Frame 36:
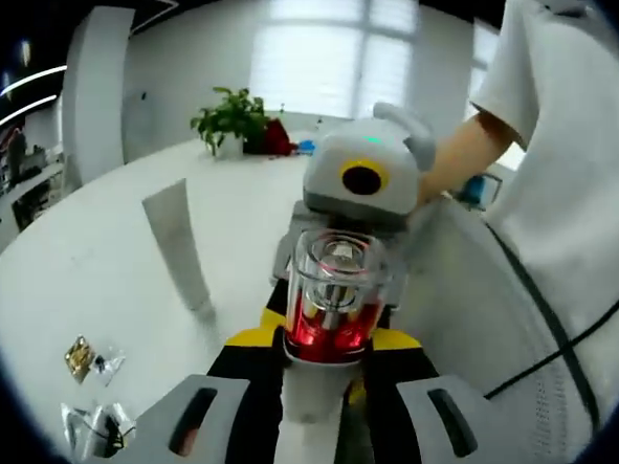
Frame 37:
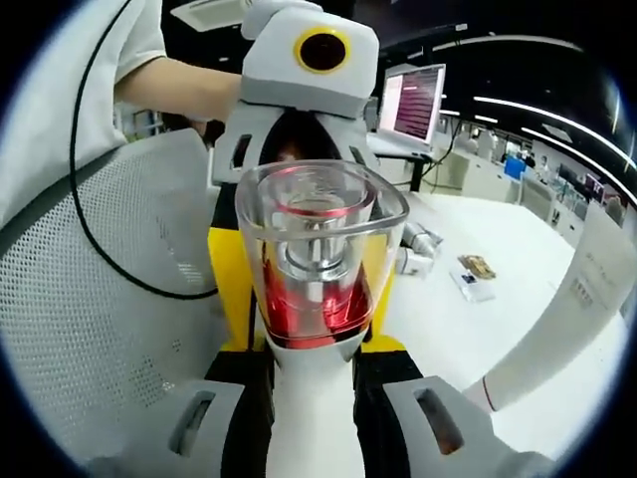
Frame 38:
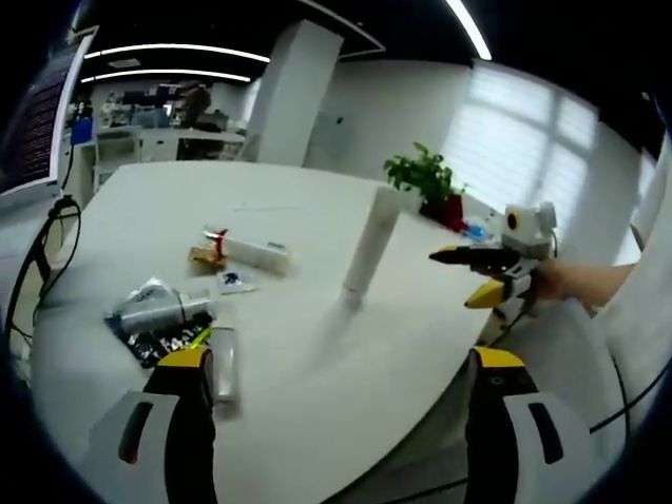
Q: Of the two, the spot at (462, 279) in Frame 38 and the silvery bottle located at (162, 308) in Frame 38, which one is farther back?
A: spot at (462, 279) in Frame 38
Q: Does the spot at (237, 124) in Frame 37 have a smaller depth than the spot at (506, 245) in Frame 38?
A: yep
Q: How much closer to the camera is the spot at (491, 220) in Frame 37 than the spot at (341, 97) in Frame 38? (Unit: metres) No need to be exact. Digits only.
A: 2.7
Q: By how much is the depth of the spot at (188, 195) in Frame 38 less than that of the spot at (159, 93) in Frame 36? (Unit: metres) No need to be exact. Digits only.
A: 1.6
